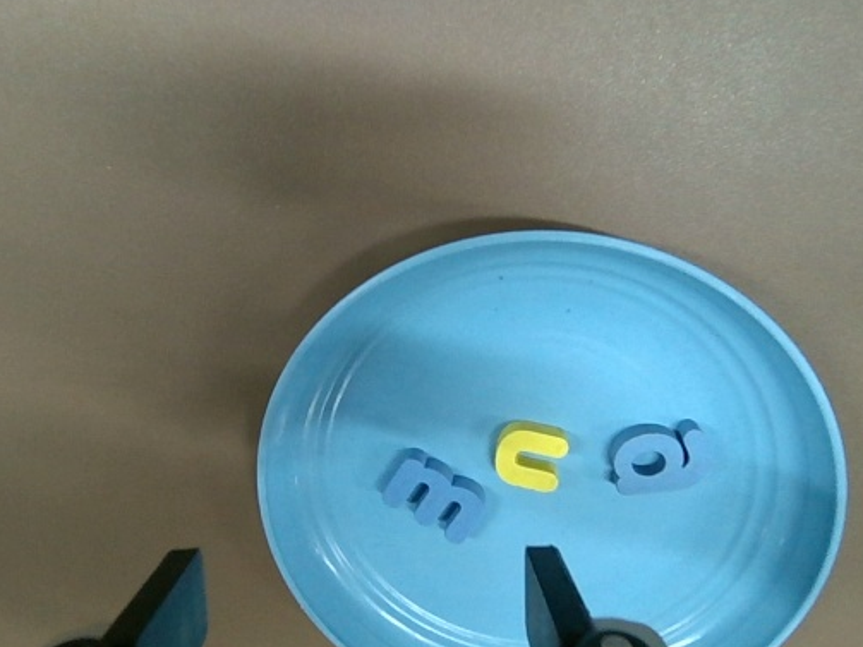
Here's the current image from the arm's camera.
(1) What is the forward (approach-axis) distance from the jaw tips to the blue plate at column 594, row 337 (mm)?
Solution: Approximately 65 mm.
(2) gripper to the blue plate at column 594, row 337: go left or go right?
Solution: That's right.
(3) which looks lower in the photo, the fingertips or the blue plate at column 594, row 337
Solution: The fingertips are lower in the photo.
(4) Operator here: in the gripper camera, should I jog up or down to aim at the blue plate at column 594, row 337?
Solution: Up.
